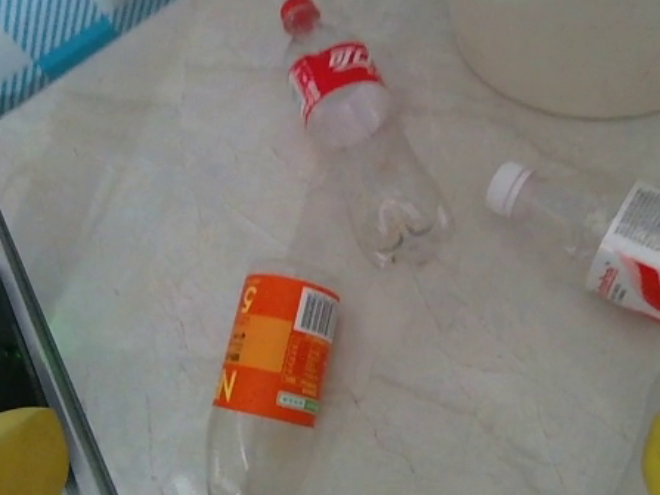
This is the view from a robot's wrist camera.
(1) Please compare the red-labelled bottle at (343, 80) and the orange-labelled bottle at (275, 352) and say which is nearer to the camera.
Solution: the orange-labelled bottle
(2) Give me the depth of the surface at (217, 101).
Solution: roughly 48.9 cm
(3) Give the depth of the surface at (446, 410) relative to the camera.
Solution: roughly 33.6 cm
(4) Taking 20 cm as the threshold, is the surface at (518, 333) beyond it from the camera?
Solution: yep
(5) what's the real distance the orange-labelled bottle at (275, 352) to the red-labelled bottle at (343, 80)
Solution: roughly 18.6 cm
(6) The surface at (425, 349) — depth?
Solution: roughly 35.4 cm
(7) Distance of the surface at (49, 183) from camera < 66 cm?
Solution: yep
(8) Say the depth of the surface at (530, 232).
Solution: roughly 34.7 cm
